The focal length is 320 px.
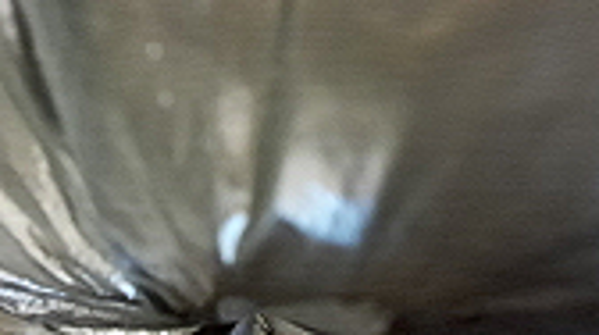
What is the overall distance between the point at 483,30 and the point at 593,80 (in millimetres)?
29

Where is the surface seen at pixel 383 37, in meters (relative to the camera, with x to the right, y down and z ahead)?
(0.015, -0.023, 0.056)

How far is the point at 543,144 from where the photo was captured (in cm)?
6.0

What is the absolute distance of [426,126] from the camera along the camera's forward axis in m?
0.06

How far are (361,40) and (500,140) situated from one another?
32 millimetres

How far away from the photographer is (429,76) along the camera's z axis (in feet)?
0.19

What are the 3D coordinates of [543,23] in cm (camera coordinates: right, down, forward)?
(3.3, -1.9, 4.3)

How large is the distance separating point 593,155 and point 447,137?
1.38 inches

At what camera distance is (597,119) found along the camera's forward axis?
8.9cm

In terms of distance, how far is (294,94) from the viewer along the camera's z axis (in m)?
0.06

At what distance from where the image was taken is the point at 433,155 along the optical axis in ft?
0.21

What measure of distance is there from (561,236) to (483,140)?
0.103ft

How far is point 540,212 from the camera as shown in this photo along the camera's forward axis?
0.07 meters

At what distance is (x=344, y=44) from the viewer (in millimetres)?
57

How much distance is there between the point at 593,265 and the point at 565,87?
0.174 feet

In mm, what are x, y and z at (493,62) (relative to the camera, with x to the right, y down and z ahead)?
(28, -15, 47)

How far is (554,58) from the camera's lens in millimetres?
45

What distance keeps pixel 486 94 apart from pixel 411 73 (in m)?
0.01
